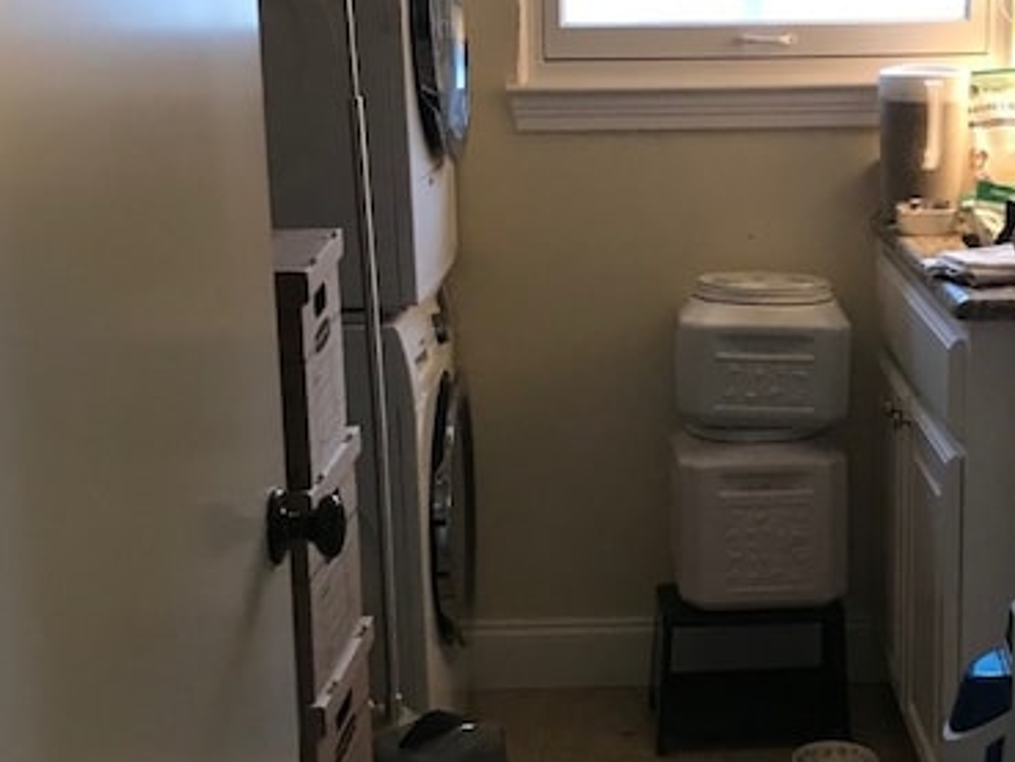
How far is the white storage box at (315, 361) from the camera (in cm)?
218.9
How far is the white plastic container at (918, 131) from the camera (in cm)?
337.3
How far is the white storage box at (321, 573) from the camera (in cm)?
230.5
